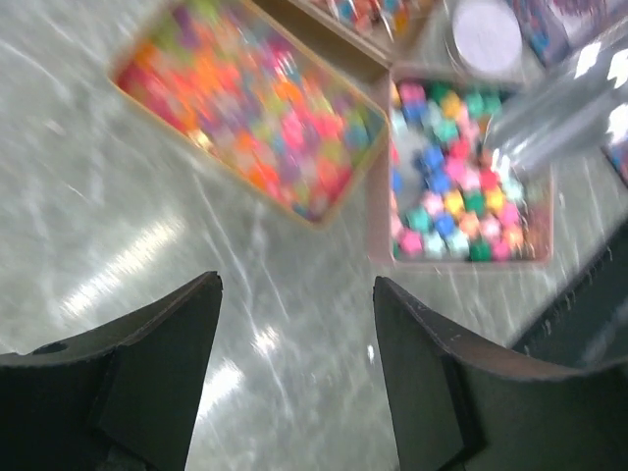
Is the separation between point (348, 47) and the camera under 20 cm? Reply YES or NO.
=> NO
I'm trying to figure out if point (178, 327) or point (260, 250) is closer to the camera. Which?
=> point (178, 327)
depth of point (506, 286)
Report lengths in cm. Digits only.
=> 40.8
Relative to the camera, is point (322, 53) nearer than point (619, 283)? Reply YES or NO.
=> YES
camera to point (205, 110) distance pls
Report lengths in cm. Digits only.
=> 31.1
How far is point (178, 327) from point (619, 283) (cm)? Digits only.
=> 52.4
